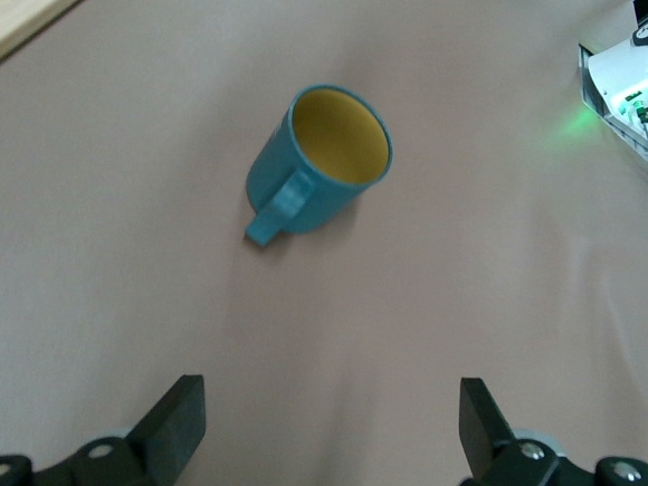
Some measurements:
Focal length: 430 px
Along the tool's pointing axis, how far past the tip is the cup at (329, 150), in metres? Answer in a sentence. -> The approach depth from the fingertips to the cup at (329, 150) is about 0.191 metres.
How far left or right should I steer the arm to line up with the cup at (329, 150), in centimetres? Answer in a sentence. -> I need to move sideways to line up with the cup at (329, 150), and the move is 1.5 centimetres to the left.
